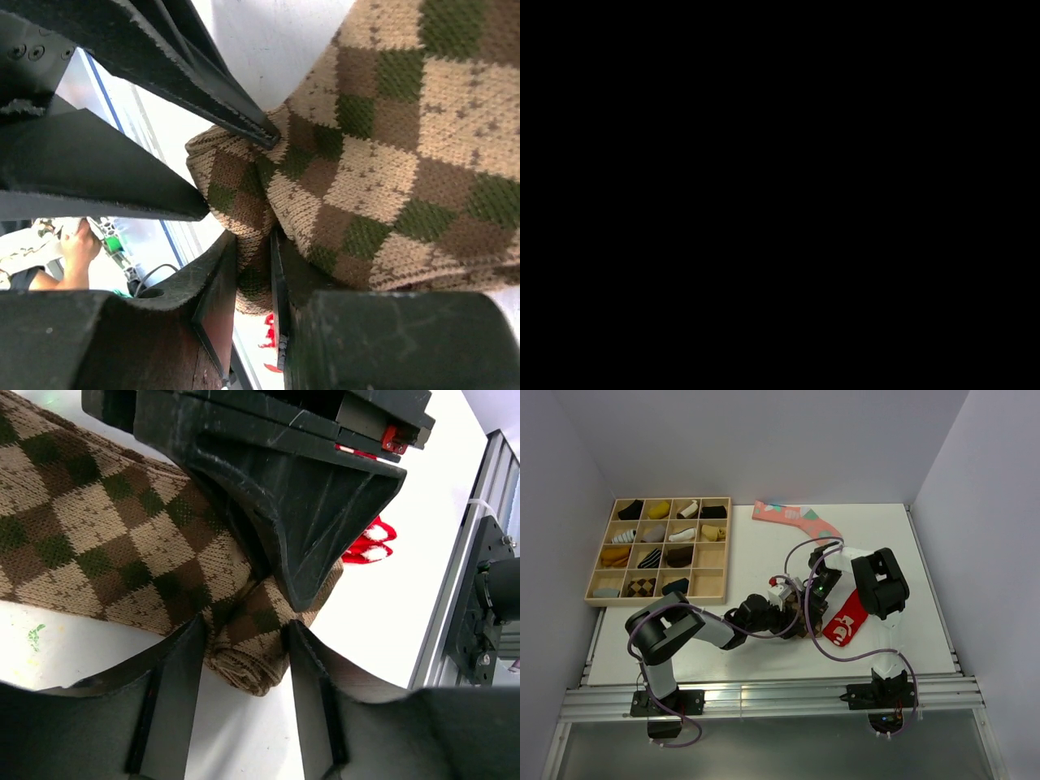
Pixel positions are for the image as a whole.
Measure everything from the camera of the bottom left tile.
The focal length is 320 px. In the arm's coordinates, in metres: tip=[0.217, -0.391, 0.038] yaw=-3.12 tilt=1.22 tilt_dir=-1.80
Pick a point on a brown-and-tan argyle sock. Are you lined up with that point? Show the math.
Brown-and-tan argyle sock: pixel (122, 537)
Spot straight below the gripper: (246, 625)
Offset right in the image ≈ -0.056 m
Offset up in the image ≈ 0.036 m
Image right, in the arm's axes = (cos(yaw), sin(yaw)) = (cos(-3.12), sin(-3.12)) = (-1.000, -0.022)
Image up, in the arm's axes = (-sin(yaw), cos(yaw)) = (0.022, -1.000)
Move = offset right × image right + offset up × image up = -0.056 × (-1.000, -0.022) + 0.036 × (0.022, -1.000) = (0.057, -0.035) m
New position = tip + move = (0.217, -0.391) + (0.057, -0.035) = (0.274, -0.426) m
Distance to move = √(0.057² + (-0.035)²) = 0.067 m
Lined up (within 0.02 m)? 0.067 ≥ 0.02, so no
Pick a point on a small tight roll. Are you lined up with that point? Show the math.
Small tight roll: pixel (248, 662)
Spot straight below the gripper: (246, 625)
Offset right in the image ≈ 0.000 m
Offset up in the image ≈ -0.017 m
Image right, in the arm's axes = (cos(yaw), sin(yaw)) = (cos(-3.12), sin(-3.12)) = (-1.000, -0.022)
Image up, in the arm's axes = (-sin(yaw), cos(yaw)) = (0.022, -1.000)
Move = offset right × image right + offset up × image up = 0.000 × (-1.000, -0.022) + (-0.017) × (0.022, -1.000) = (0.000, 0.017) m
New position = tip + move = (0.217, -0.391) + (0.000, 0.017) = (0.217, -0.374) m
Distance to move = √(0.000² + 0.017²) = 0.017 m
Lined up (within 0.02 m)? 0.017 < 0.02, so yes
